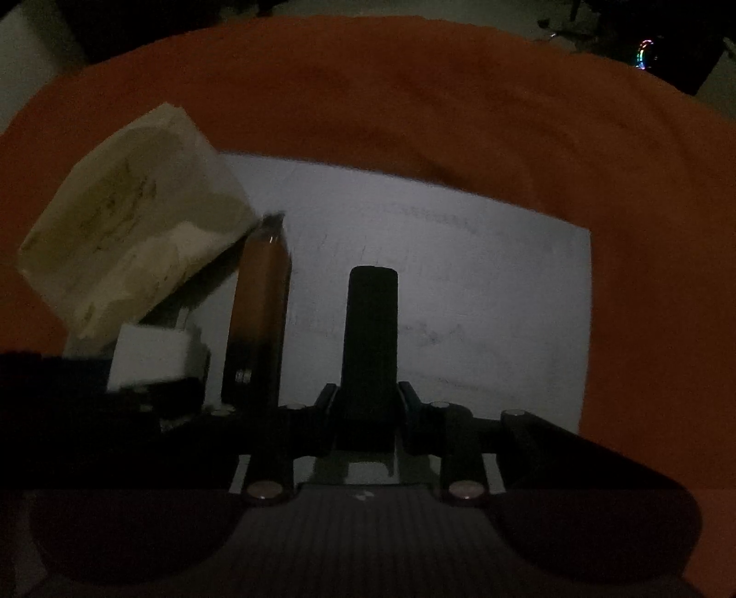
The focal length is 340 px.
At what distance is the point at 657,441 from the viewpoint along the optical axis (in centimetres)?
18.7

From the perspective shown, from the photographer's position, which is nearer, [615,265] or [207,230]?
[207,230]

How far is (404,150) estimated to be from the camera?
292mm

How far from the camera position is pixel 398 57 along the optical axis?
352mm

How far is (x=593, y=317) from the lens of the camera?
0.225 metres

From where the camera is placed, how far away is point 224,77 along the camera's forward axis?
0.369 metres

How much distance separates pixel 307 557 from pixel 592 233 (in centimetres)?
30.5

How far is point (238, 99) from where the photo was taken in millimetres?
344

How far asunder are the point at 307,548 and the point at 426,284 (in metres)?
0.171

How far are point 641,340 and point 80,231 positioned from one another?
0.416 m

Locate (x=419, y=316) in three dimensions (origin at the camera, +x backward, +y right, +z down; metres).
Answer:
(-0.195, 0.027, 0.003)

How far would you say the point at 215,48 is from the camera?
1.338 ft

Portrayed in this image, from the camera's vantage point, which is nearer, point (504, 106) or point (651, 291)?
point (651, 291)

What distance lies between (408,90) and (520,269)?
0.837ft

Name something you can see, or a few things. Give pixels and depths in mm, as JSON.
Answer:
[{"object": "orange cloth", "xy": [413, 92], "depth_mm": 324}, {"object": "black bar", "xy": [372, 331], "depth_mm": 158}, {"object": "white mat", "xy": [483, 286], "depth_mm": 198}, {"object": "brown bottle", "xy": [258, 322], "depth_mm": 181}]

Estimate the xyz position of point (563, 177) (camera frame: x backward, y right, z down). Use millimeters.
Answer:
(-270, 177, -125)

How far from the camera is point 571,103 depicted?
0.307 metres

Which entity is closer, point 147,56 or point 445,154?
point 445,154
